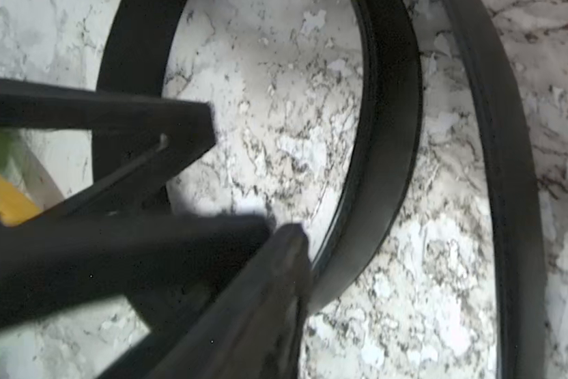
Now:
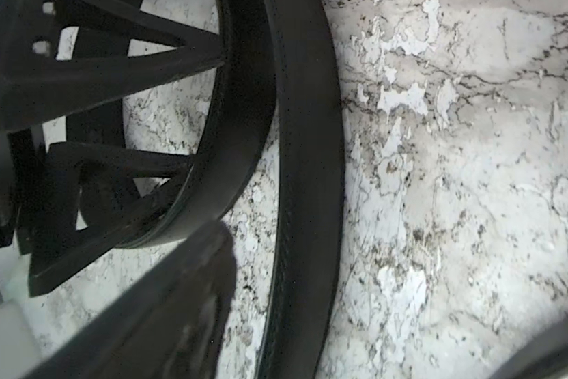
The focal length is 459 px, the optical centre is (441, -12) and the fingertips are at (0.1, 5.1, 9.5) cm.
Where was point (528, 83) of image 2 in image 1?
out of view
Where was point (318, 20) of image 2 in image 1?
[497, 58]
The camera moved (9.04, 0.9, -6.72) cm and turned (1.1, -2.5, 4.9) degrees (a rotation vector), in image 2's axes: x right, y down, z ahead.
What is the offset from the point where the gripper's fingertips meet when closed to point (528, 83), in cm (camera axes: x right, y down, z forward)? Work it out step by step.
Match in image 1: out of view, so can't triangulate
Depth by eye ≈ 16.8 cm
Right of the camera ≈ 3.2 cm
Down from the camera ≈ 3.3 cm
From the fingertips = (right, down, depth) − fingertips = (3.2, 3.3, 16.8) − (0.1, 5.1, 9.5) = (3.1, -1.8, 7.3) cm
Would closing now pinch that exact spot? no
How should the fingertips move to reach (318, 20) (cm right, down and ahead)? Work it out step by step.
Match in image 1: (497, 58)
Lens distortion: small
With the camera's turn undone = (497, 58) rotated by (-1.1, 2.5, -4.9) degrees = (524, 62)
Shift in x = 524 − 318 = 206 px
Pixels from centre = 524 − 441 = 83 px
Depth = (focal length × move right − pixels from centre × move ahead) / shift = (459 × 9.04 − 83 × (-6.72)) / 206 = (4149.36 − (-557.76)) / 206 = 4707.12 / 206 = 22.9 cm
Right of the camera = (x − centre x) × depth / focal length = (318 − 441) × 22.9 / 459 = -6.1 cm
Down from the camera = (y − centre y) × depth / focal length = (20 − (-12)) × 22.9 / 459 = 1.6 cm
From the fingertips = (right, down, depth) − fingertips = (-6.1, 1.6, 22.9) − (0.1, 5.1, 9.5) = (-6.2, -3.5, 13.4) cm
Would closing now pinch that exact spot? no
